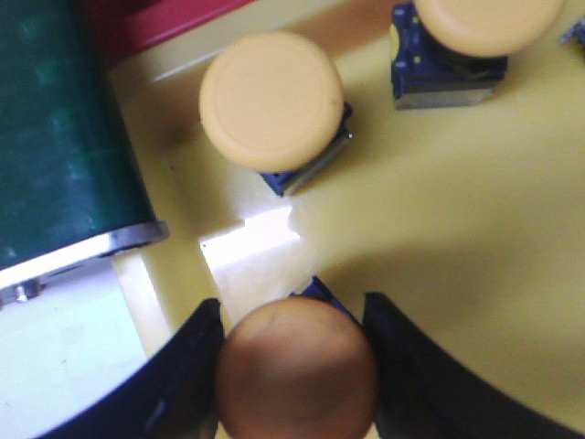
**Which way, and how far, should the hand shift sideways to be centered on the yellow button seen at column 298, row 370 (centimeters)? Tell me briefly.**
Close to 0.1 centimeters to the left.

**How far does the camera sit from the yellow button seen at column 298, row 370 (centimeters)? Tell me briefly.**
The yellow button seen at column 298, row 370 sits about 9.4 centimeters away.

